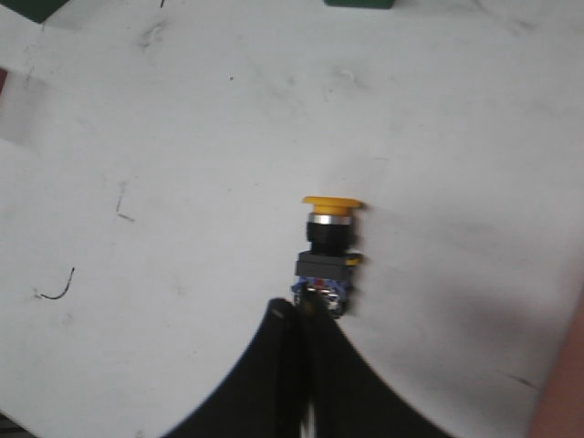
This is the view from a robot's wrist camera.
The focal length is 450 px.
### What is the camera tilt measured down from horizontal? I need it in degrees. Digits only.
72

